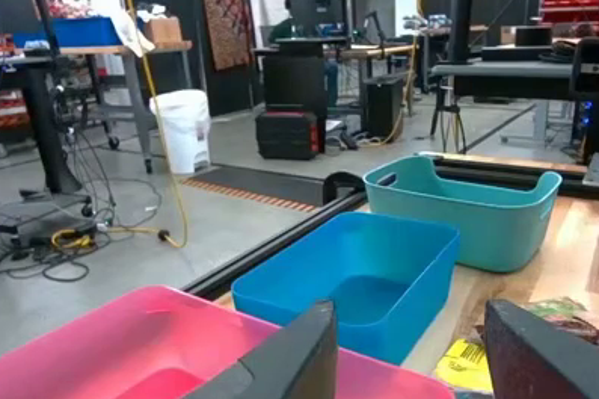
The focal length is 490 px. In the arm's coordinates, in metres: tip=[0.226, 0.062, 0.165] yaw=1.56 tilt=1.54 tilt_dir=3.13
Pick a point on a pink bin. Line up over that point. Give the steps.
Pink bin: at (106, 381)
Spot straight below the gripper: below the picture
Error right in the picture ≈ -0.200 m
Error up in the picture ≈ 0.190 m
Picture right, in the arm's axes = (cos(yaw), sin(yaw)) = (cos(1.56), sin(1.56)) = (0.011, 1.000)
Picture up, in the arm's axes = (-sin(yaw), cos(yaw)) = (-1.000, 0.011)
Move = error right * picture right + error up * picture up = -0.200 * (0.011, 1.000) + 0.190 * (-1.000, 0.011) = (-0.192, -0.198) m
Target = tip + move = (0.226, 0.062) + (-0.192, -0.198) = (0.034, -0.136) m
Distance to move = sqrt((-0.192)^2 + (-0.198)^2) = 0.276 m
Lined up already (within 0.02 m)? 0.276 >= 0.02, so no
